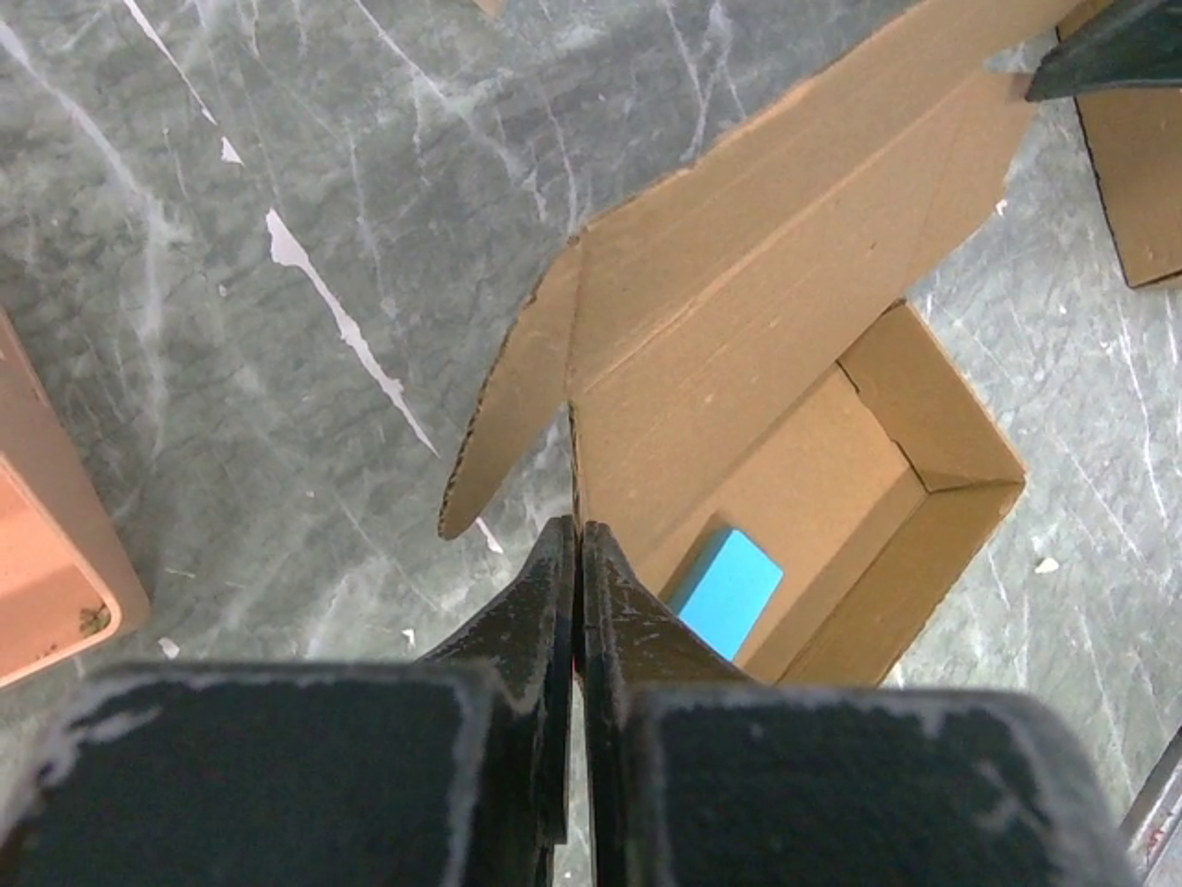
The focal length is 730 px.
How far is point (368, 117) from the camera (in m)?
0.268
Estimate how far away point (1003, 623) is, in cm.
34.3
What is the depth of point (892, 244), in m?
0.230
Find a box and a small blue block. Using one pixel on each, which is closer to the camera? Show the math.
Box: at (889, 498), depth ≈ 33.0 cm
Small blue block: at (728, 586), depth ≈ 27.3 cm
Comparison: 27.3 < 33.0
Answer: small blue block
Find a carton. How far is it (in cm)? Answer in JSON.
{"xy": [71, 592], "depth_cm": 20.8}
